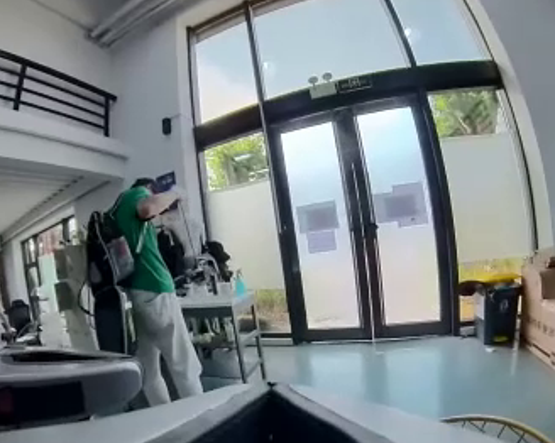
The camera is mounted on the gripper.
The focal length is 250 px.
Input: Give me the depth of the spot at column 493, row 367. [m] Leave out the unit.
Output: 1.382
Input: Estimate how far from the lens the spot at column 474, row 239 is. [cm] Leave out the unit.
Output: 210.1
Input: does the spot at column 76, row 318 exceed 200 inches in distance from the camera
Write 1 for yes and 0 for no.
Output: 0
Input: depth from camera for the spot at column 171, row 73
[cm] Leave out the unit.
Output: 296.2
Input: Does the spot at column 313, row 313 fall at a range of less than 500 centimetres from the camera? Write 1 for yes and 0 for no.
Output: 1
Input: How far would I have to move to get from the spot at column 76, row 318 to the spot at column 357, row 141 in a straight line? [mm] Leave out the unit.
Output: 4225
